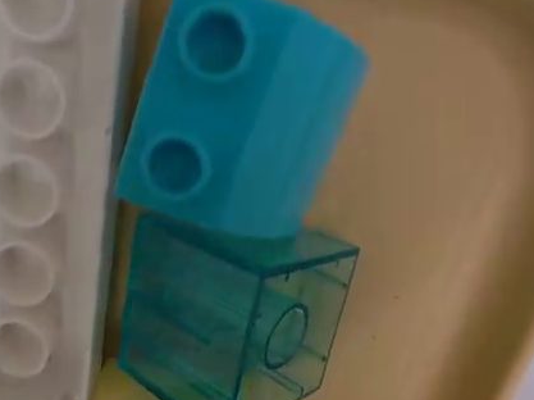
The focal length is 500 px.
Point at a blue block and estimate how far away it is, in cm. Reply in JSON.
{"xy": [251, 87], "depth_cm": 6.6}
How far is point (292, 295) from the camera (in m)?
0.088
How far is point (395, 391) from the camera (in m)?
0.109
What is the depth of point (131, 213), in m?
0.101
